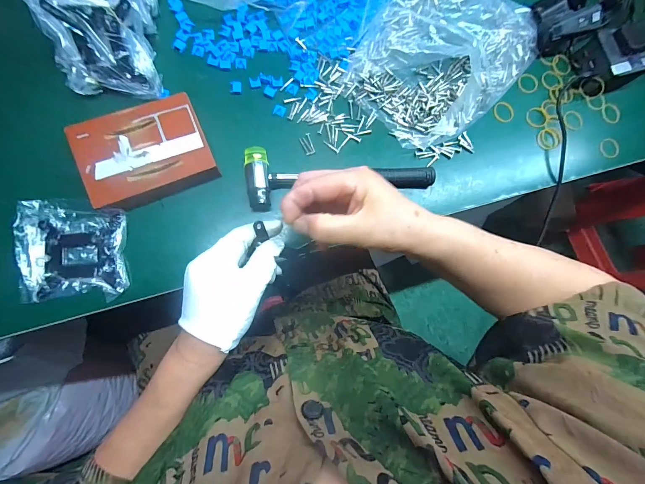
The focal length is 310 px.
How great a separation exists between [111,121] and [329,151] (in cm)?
26.0

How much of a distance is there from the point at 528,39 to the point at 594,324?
0.427 m

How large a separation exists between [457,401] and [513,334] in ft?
0.397

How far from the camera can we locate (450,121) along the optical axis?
42.8 cm

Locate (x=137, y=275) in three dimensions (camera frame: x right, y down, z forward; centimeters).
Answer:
(-21.7, 3.9, 35.9)

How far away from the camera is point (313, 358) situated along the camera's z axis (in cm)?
29.0

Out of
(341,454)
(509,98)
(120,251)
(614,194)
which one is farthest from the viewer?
(614,194)

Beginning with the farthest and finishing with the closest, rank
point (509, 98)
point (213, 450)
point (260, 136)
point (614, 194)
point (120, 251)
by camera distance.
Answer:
point (614, 194)
point (509, 98)
point (260, 136)
point (120, 251)
point (213, 450)

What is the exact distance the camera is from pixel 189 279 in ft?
0.905

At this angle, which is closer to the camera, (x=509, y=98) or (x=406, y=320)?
(x=509, y=98)

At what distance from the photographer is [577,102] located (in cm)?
47.3

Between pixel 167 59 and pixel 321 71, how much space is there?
202 millimetres

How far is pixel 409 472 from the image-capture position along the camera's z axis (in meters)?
0.179

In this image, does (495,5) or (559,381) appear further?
(495,5)

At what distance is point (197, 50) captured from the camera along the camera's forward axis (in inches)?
15.89

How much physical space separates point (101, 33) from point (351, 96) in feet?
0.983

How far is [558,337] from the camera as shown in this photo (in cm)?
26.0

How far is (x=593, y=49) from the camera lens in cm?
44.4

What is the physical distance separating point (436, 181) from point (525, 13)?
0.317 metres

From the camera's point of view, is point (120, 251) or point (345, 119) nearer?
point (120, 251)

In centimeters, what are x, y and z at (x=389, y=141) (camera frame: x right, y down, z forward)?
(9.1, -13.7, 41.8)

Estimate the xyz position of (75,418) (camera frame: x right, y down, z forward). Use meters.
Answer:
(-0.632, 0.452, 0.783)

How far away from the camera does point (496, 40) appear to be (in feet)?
1.471
